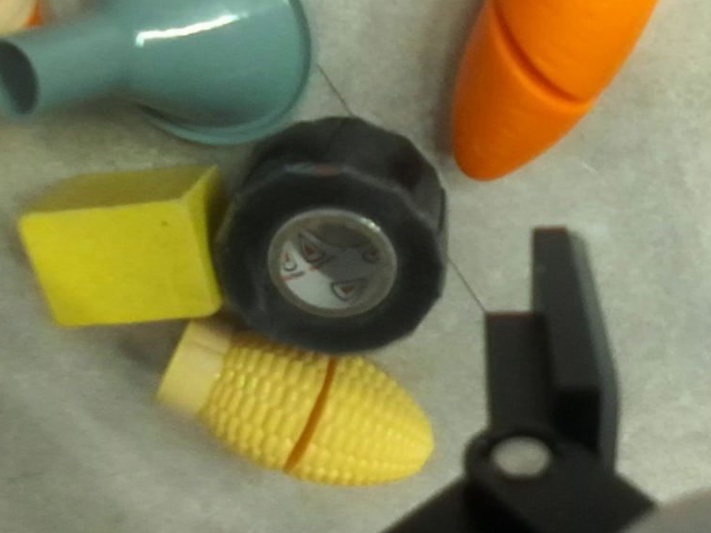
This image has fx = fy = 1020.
how far away is the carrot @ (560,13) from the camera in this shot Answer: 20.9 centimetres.
Find how much deeper the spot at pixel (652,462) is than the spot at pixel (415,25) in this image. Answer: 6.9 centimetres.
Give the 3D distance separating the spot at pixel (197,149) and the teal funnel @ (202,33). Answer: 4.8 centimetres.
need distance the spot at pixel (486,12) to the carrot @ (560,13) Answer: 1.9 centimetres.
The teal funnel @ (202,33) vs the spot at pixel (198,505): is the first one farther from the camera? Yes or no? Answer: No.
Depth estimate for the spot at pixel (189,427), please. Answer: 32.3 centimetres.
Estimate the distance from the camera to the spot at pixel (486,12). Answer: 22.1 centimetres.
